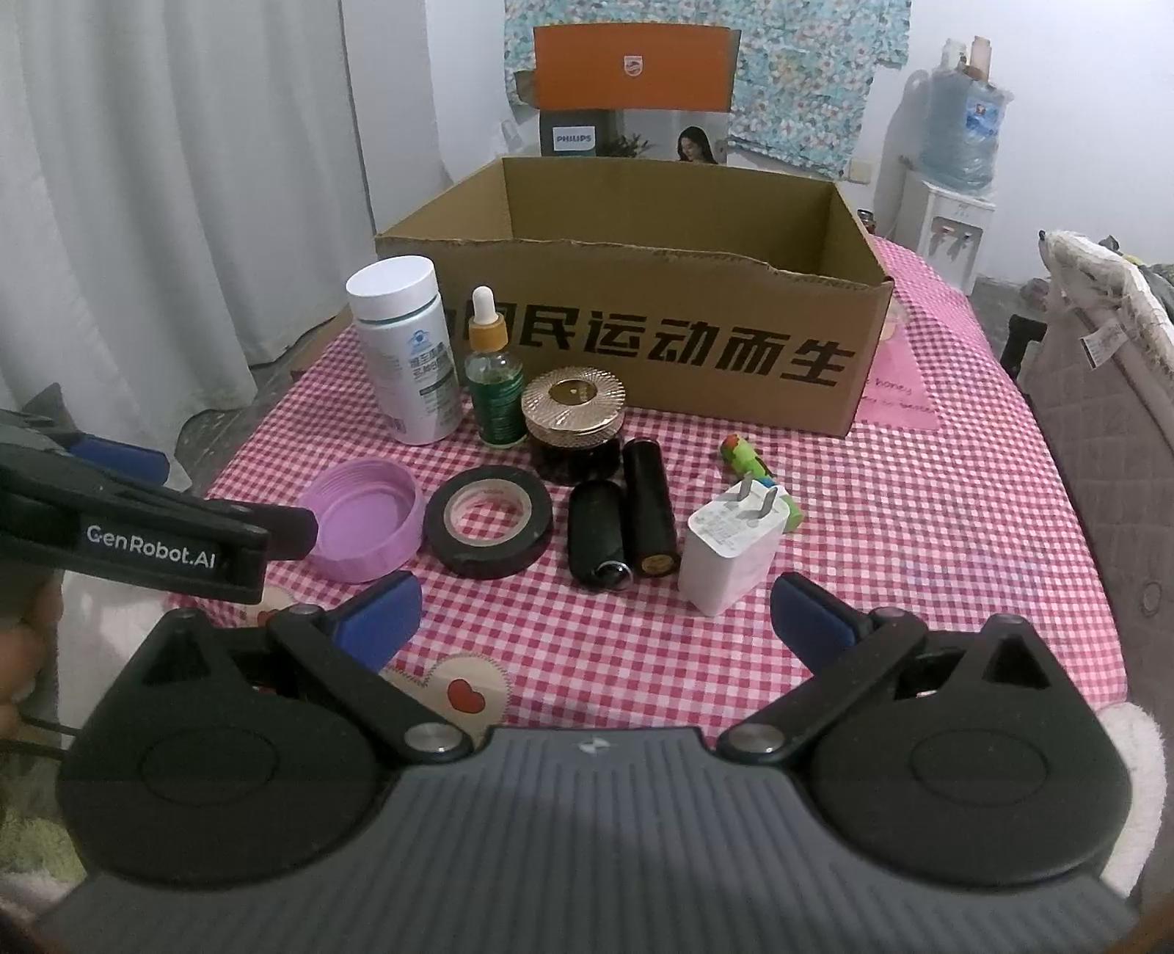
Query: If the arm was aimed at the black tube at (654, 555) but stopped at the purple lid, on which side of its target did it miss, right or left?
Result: Left
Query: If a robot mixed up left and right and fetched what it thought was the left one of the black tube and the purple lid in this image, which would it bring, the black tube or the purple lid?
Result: The black tube
